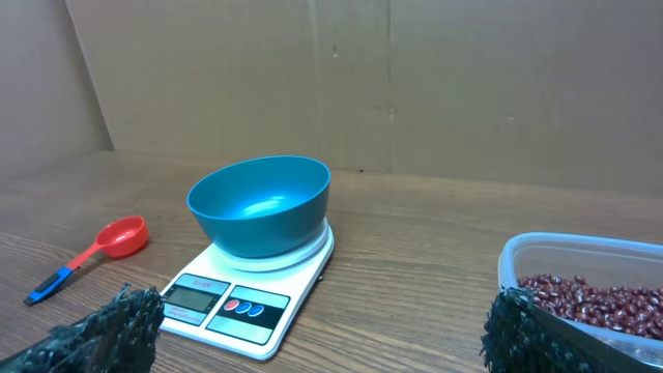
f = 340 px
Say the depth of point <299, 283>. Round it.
~14 in.
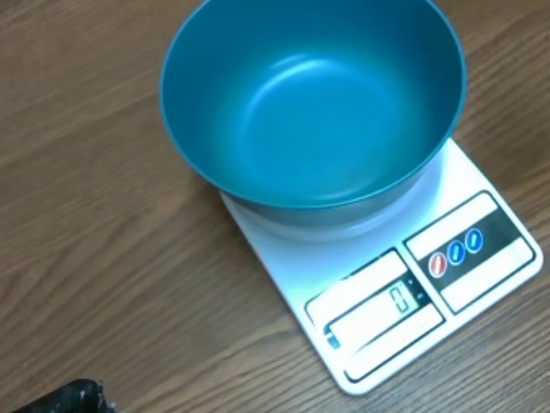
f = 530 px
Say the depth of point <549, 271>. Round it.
~13 in.
